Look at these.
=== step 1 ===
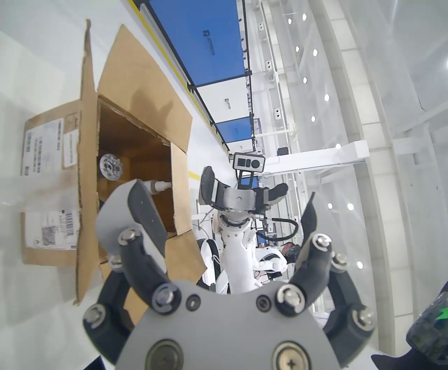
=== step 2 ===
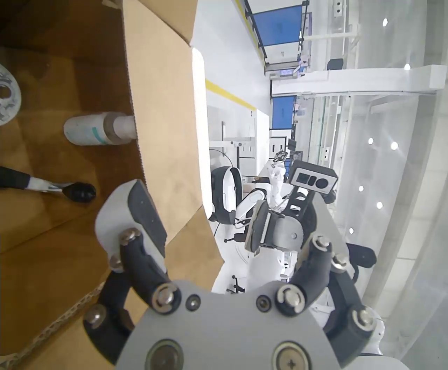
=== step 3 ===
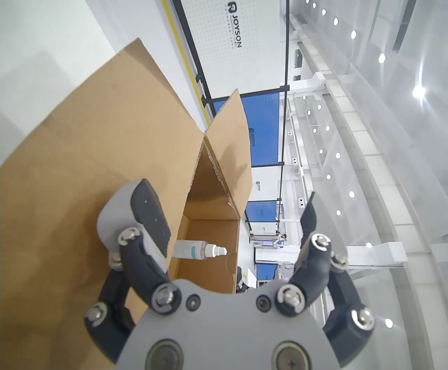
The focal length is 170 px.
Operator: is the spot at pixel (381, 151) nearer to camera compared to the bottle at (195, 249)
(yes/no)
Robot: no
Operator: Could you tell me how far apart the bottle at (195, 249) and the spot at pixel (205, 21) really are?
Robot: 228.3cm
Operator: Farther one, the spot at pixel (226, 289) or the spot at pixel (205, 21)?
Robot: the spot at pixel (205, 21)
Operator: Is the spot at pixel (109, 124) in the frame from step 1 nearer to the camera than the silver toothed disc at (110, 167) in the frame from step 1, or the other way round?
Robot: the spot at pixel (109, 124) in the frame from step 1
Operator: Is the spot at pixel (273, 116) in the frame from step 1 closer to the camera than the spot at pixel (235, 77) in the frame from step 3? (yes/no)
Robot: no
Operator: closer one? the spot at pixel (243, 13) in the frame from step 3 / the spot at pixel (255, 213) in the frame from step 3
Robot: the spot at pixel (243, 13) in the frame from step 3
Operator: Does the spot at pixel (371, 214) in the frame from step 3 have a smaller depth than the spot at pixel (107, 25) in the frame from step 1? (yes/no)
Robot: no
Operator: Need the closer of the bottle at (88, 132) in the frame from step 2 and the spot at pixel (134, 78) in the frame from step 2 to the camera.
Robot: the spot at pixel (134, 78) in the frame from step 2
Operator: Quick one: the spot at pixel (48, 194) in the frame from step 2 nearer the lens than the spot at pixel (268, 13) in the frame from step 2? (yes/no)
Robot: yes
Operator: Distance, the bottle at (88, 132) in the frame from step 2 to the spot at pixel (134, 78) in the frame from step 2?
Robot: 11.4cm
